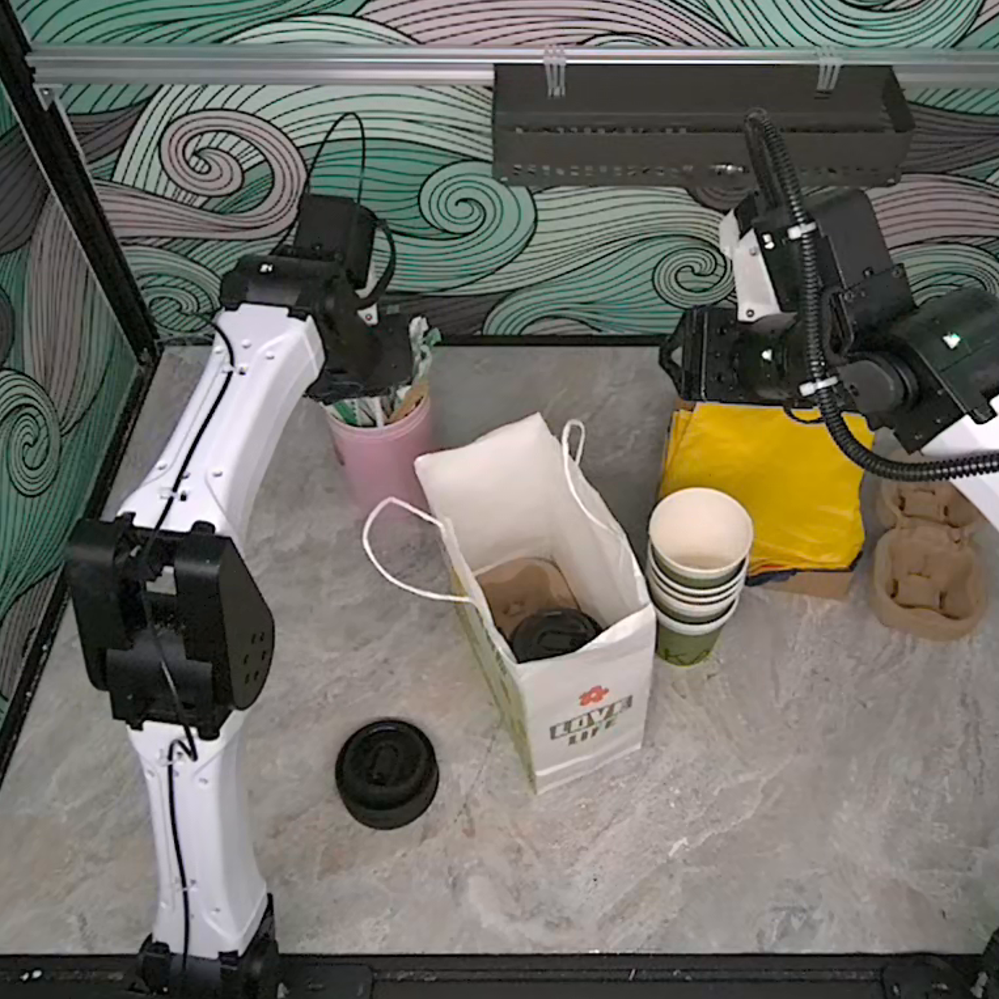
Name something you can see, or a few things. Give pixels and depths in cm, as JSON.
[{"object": "stack of black cup lids", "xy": [388, 771], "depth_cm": 83.4}, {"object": "black cage frame post", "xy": [134, 324], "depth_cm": 121.9}]
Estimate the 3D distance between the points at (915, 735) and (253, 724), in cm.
63.1
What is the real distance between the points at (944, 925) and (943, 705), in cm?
19.7
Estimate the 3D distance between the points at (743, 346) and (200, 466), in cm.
35.1
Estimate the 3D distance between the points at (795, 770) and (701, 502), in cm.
27.3
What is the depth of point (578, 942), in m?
0.79
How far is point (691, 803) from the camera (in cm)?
86.1
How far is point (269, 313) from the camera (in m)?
0.64
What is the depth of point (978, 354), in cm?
49.0
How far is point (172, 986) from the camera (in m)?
0.65
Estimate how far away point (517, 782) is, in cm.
87.2
